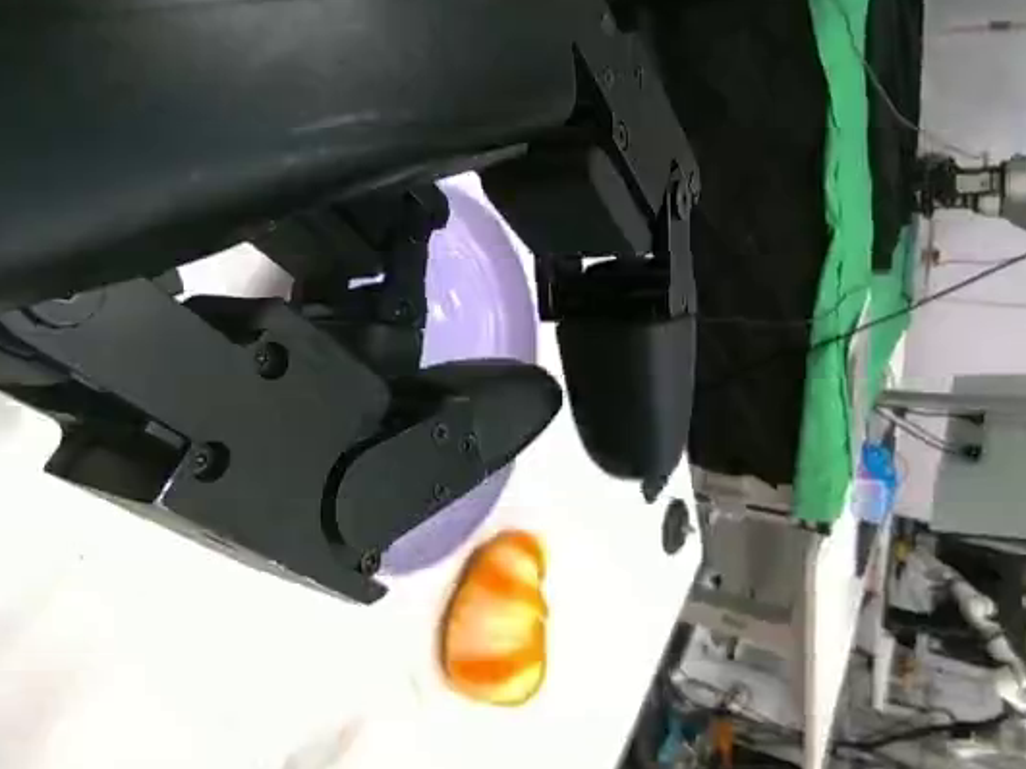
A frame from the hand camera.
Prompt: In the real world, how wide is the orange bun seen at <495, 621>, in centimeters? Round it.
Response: 6 centimeters

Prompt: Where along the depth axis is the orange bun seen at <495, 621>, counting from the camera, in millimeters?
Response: Depth: 425 millimeters.

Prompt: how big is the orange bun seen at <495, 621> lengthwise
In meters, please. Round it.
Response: It measures roughly 0.09 meters.

